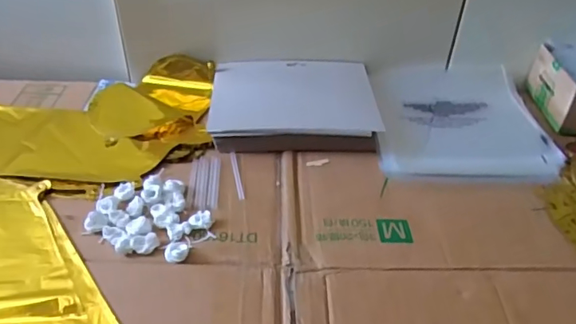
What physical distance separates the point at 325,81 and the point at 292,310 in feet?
1.150

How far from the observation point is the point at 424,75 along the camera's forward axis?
0.778m

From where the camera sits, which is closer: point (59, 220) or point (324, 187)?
point (59, 220)

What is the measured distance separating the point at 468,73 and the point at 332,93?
0.224 metres

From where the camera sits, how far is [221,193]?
562 mm

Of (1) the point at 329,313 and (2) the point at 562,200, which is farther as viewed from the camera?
(2) the point at 562,200

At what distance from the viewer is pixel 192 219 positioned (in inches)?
20.36

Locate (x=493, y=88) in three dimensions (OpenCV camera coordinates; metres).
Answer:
(0.294, -0.104, 0.732)

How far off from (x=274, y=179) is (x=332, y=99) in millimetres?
151

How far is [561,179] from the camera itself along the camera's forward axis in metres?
0.597

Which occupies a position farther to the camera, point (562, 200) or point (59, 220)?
point (562, 200)

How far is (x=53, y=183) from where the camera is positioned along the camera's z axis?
560 mm

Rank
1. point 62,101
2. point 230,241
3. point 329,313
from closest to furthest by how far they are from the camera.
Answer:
point 329,313 < point 230,241 < point 62,101

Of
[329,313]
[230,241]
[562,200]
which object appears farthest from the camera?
[562,200]

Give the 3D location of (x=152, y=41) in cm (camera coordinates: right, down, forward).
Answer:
(-19.5, -17.3, 73.8)

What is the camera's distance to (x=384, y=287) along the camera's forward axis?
0.471 metres

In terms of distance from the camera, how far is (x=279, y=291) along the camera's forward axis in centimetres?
46.4

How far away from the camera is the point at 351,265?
1.600 ft

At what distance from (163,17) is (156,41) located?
0.035 metres

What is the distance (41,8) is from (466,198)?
834 millimetres

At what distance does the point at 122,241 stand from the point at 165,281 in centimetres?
6.1

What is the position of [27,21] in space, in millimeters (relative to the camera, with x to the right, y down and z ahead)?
(-485, -261, 954)

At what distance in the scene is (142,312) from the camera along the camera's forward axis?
1.445 feet
